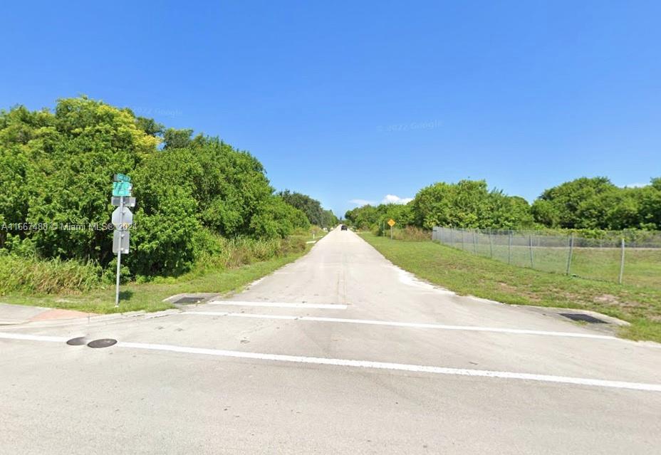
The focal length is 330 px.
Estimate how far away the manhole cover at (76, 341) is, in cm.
548.0
